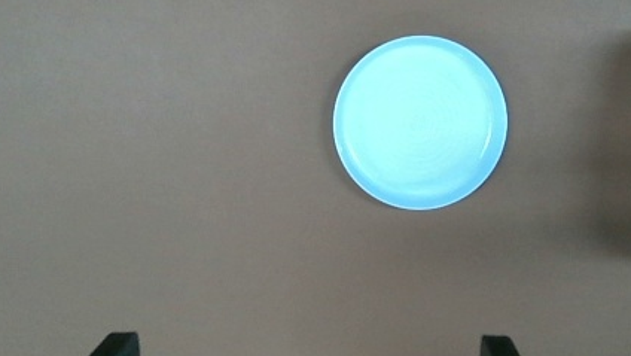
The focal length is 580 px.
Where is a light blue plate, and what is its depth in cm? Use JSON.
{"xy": [421, 119], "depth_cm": 63.0}
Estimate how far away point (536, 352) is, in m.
0.660
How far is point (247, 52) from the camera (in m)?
0.627
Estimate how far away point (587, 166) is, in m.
0.642
